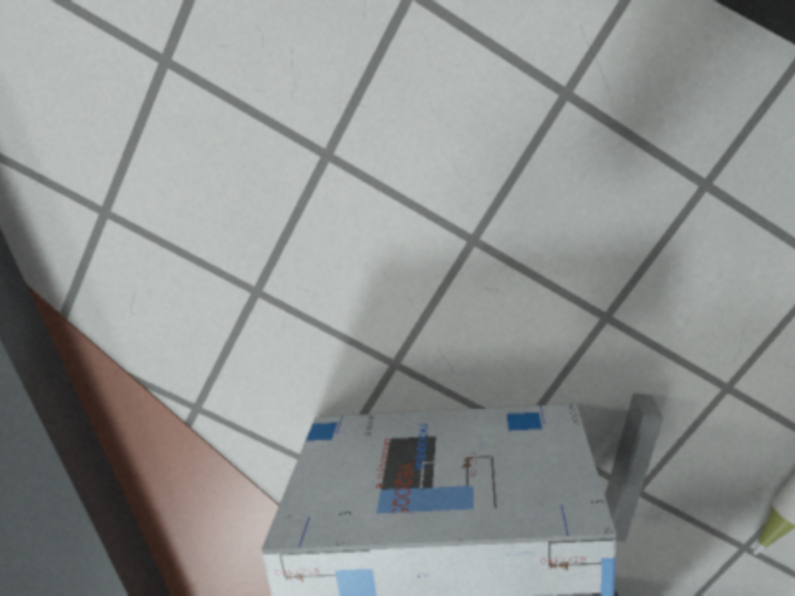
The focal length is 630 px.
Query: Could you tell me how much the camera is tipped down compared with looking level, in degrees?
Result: 67
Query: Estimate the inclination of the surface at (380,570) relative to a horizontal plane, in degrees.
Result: 0
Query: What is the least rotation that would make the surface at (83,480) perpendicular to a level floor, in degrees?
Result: 0
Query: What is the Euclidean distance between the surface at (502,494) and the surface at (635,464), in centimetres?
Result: 5.5
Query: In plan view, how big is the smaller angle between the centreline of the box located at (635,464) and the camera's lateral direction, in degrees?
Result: 84
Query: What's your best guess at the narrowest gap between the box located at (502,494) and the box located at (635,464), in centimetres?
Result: 1.1
